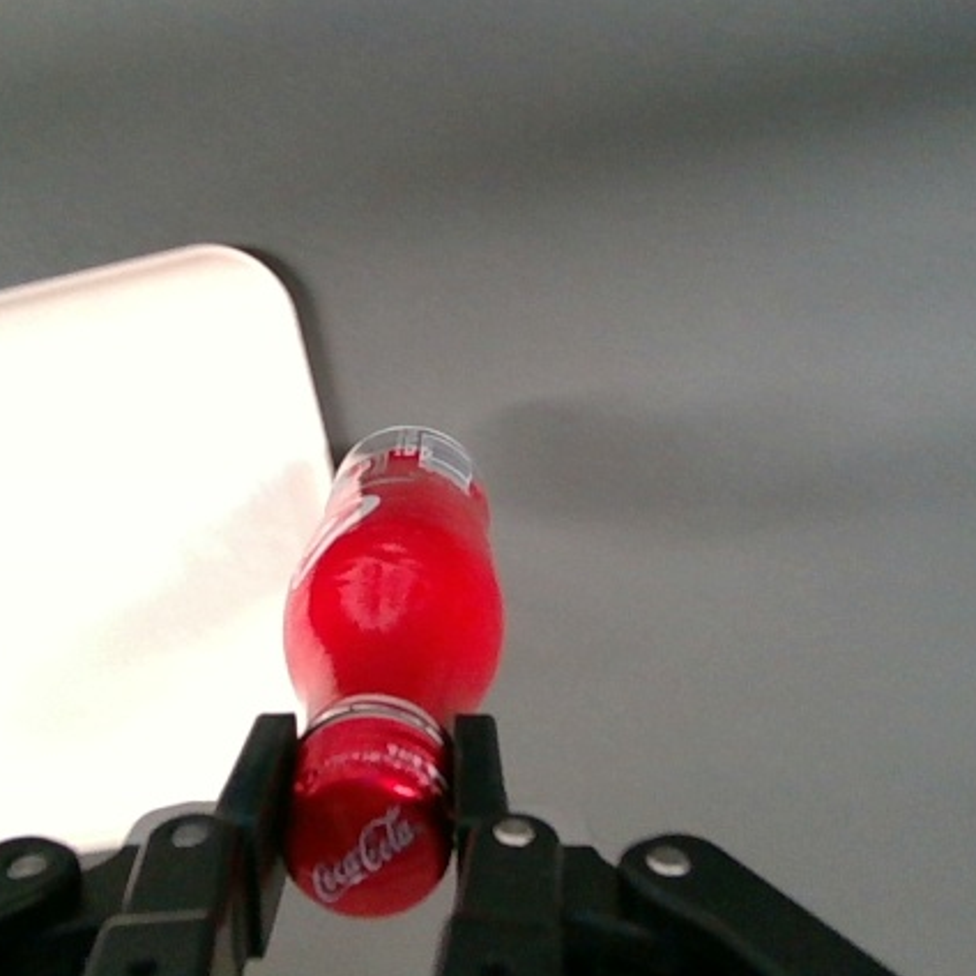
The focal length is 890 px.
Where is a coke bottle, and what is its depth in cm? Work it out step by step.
Position in the image: (394, 611)
Edge pixels: (291, 671), (493, 671)
Span in pixels = 493 - 291 = 202 px
Real span ≈ 4.1 cm
Distance = focal length * real span / span in pixels = 890 * 4.1 / 202 = 18.1 cm
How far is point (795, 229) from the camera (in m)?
0.36
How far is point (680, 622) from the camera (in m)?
0.40
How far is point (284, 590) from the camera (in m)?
0.40
